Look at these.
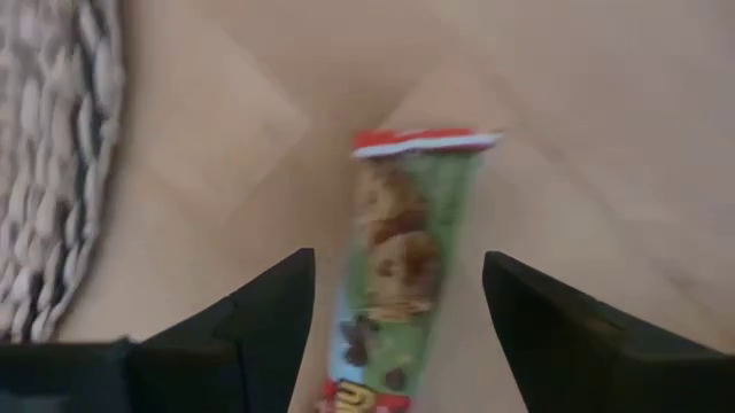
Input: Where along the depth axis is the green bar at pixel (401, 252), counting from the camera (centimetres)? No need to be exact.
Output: 11 cm
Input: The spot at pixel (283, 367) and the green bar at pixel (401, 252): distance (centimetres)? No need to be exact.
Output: 5 cm
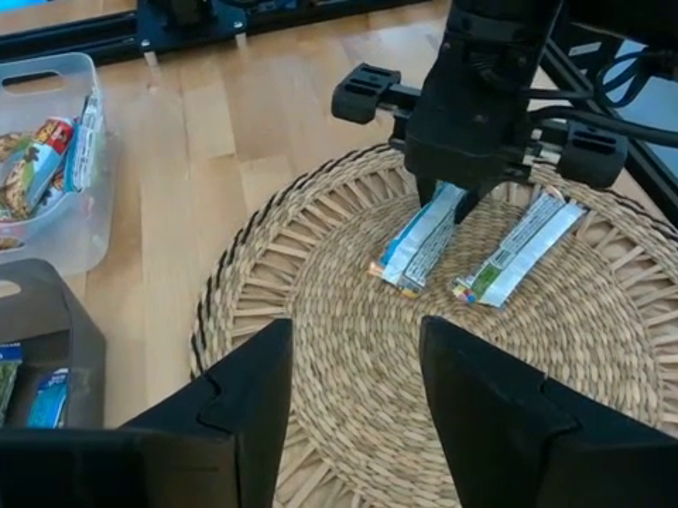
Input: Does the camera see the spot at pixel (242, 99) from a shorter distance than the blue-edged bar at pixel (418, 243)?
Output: no
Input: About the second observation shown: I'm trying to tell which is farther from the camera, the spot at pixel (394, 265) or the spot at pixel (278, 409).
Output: the spot at pixel (394, 265)
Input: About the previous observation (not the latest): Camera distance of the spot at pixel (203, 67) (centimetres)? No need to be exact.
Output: 11 cm
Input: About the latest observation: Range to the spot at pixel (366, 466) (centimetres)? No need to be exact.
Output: 28 cm
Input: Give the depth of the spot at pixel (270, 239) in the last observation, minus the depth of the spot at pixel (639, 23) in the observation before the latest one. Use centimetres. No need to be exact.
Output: 26 cm
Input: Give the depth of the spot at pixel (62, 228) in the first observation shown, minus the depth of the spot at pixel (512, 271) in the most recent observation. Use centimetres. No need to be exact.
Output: -22 cm
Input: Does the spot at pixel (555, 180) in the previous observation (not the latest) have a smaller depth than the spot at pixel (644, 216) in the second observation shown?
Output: yes
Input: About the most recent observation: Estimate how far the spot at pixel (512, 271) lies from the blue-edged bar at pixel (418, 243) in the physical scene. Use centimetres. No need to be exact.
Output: 7 cm
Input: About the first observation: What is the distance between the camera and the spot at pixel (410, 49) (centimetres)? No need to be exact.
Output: 11 cm
